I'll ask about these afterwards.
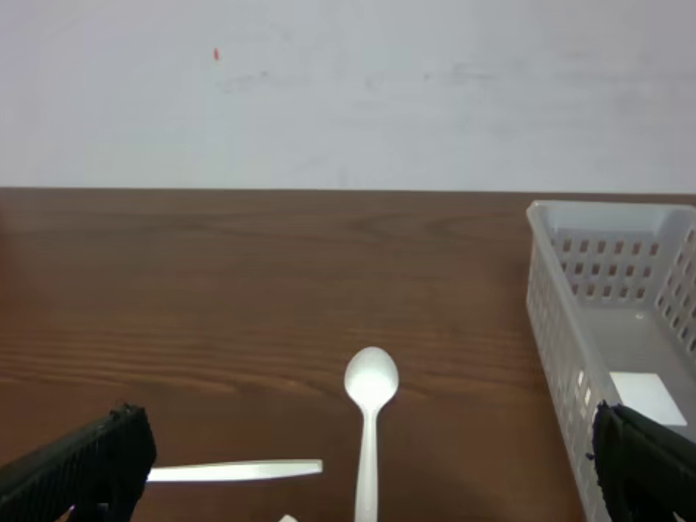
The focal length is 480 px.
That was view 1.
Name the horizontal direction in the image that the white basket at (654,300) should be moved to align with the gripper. left
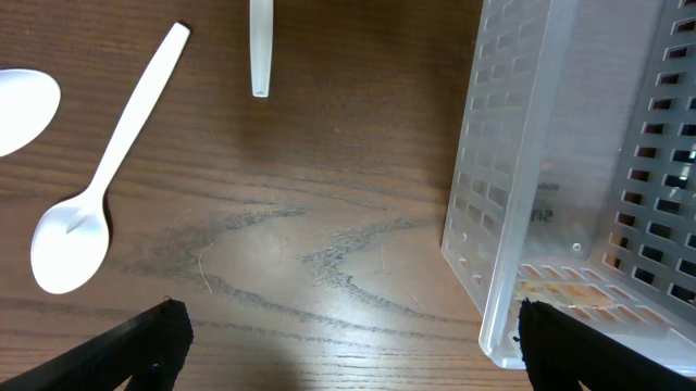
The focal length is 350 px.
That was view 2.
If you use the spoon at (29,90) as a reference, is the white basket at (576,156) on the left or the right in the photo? right
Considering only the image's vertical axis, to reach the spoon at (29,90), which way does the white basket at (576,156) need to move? up
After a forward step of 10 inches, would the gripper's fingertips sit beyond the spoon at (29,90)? yes
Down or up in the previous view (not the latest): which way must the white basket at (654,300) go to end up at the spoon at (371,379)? down
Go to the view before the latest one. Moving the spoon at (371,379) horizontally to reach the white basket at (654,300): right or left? right
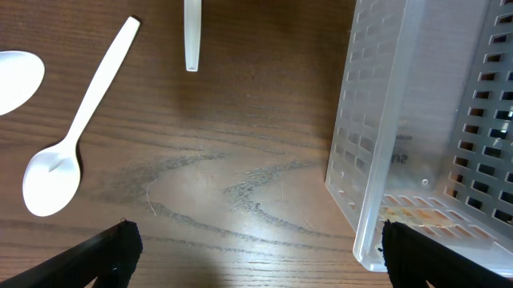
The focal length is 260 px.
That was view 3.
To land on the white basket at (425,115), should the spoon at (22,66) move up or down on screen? down
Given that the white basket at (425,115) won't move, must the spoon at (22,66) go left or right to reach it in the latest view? right
